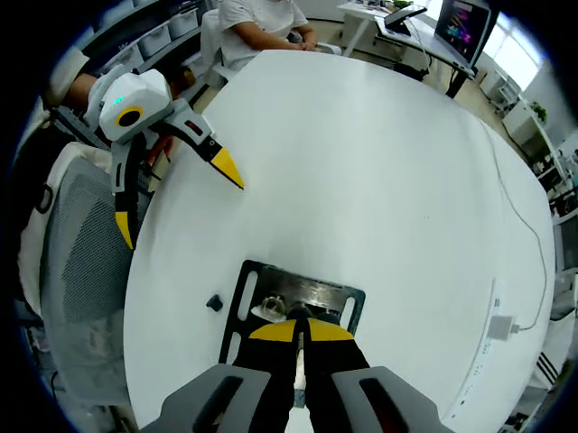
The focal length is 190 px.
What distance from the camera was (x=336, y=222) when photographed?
211 millimetres

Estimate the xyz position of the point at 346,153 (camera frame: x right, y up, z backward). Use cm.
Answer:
(6.4, 9.9, -23.5)

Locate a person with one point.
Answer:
(261, 18)

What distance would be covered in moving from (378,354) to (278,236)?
0.591 ft

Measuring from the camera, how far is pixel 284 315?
14.4 cm

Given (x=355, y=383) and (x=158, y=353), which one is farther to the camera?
(x=158, y=353)

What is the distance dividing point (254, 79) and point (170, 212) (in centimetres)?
29.6

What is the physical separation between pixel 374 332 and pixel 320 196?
0.555ft

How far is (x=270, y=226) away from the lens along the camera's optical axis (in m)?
0.211

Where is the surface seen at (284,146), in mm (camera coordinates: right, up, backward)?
(-18, 110, -239)

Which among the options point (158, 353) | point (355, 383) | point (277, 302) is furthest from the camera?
point (158, 353)

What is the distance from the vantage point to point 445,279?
0.190 metres

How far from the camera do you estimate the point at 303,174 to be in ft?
0.745

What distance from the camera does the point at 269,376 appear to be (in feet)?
0.161

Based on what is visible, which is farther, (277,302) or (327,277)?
(327,277)

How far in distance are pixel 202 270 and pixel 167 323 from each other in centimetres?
9.4

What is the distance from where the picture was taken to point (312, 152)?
0.773 ft

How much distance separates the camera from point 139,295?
18.8 cm
